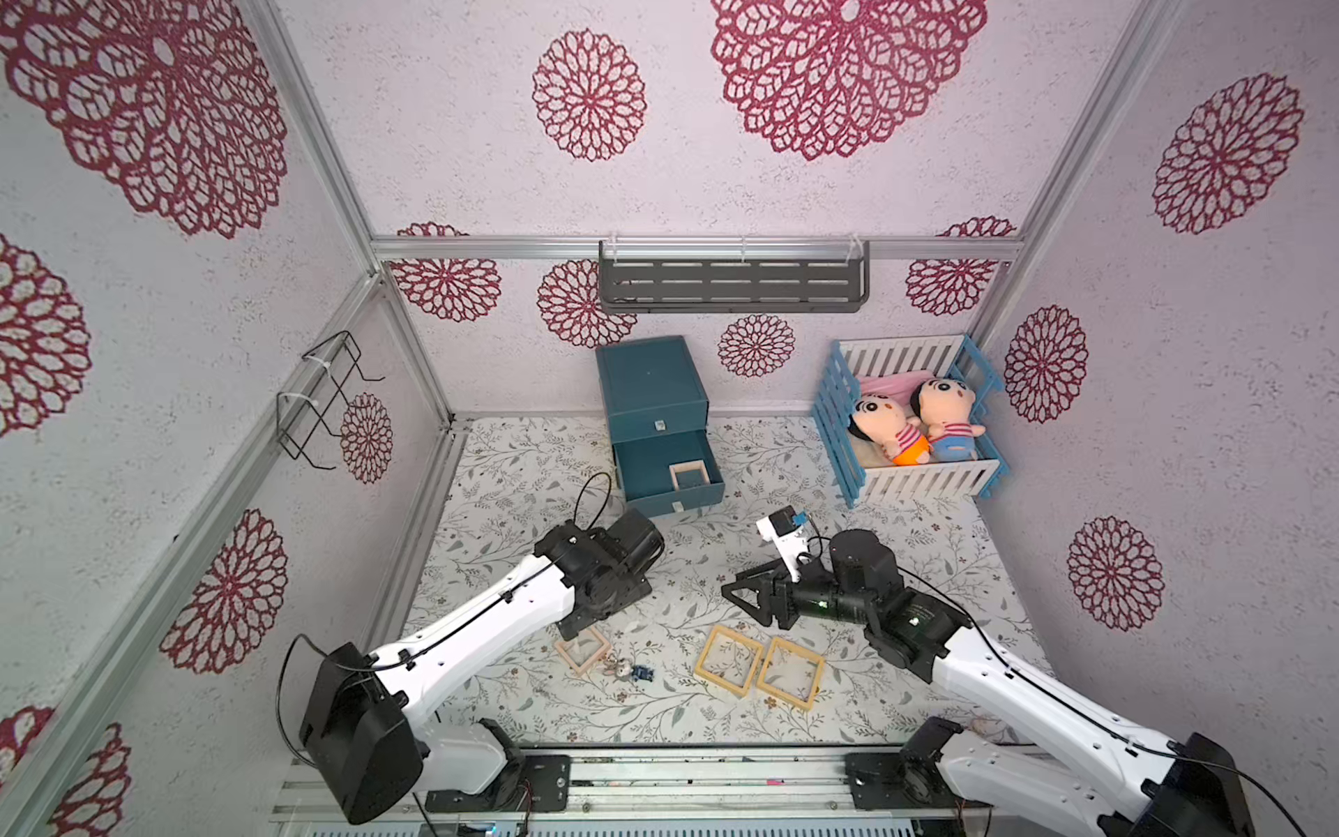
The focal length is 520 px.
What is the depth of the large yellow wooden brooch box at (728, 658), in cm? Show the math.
Actual size ≈ 9.7 cm
Edge pixels: (701, 646), (756, 671)
Apparent size = √((756 - 701)² + (671 - 646)²) = 60 px
Depth = focal length · actual size / apparent size = 520 · 9.7 / 60 = 84.1 cm
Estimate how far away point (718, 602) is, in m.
0.94
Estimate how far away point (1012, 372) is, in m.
1.02
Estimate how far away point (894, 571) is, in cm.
58.6
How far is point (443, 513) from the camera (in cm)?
107.1
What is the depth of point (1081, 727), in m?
0.45
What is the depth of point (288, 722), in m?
0.47
